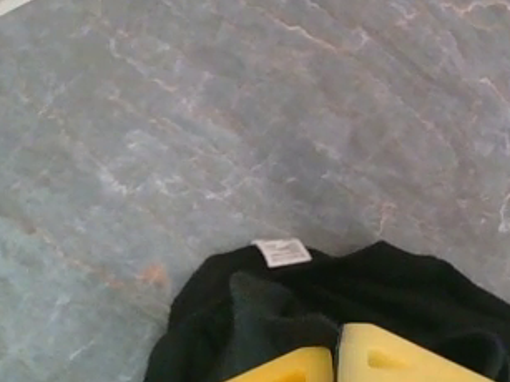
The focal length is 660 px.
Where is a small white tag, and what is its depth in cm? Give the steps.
Location: (281, 251)
Edge pixels: (264, 254), (308, 251)
Apparent size = √((308 - 264)² + (254 - 251)²) = 44 px
True size ≈ 2.5 cm
Depth = focal length × true size / apparent size = 660 × 2.5 / 44 = 37.5 cm
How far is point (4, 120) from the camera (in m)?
0.355
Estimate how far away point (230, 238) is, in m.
0.377
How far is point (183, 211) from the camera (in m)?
0.373
